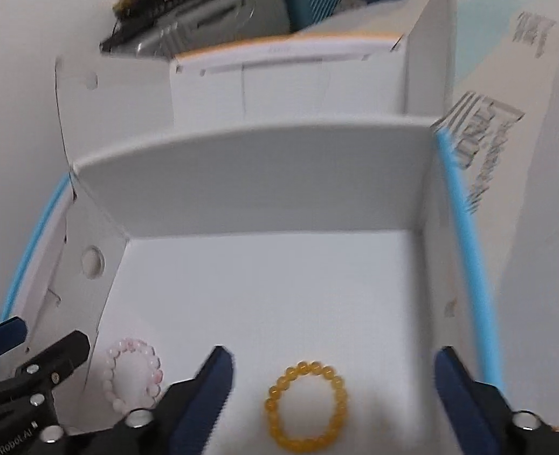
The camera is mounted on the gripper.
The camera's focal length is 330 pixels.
Question: is the spot at pixel (170, 263) nearer to camera compared to the spot at pixel (402, 300)
Yes or no?
Answer: No

Question: Nearer to camera: the spot at pixel (174, 451), or the spot at pixel (436, 49)?
Answer: The spot at pixel (174, 451)

Question: Need depth of the spot at pixel (443, 128) from the camera.
Answer: 20.0 cm

Question: distance from camera to the spot at pixel (255, 388)?
Answer: 23.5 cm

Question: Along the viewing direction, how far away is the spot at pixel (470, 294)?
Answer: 13.1 cm

Question: In three-dimensional space, how far apart are the spot at pixel (443, 128) and the spot at pixel (470, 294)?
Answer: 12.4 cm

Question: Judging from the image, how far is the spot at pixel (170, 263) from the spot at pixel (174, 451)?
Answer: 28.6 cm

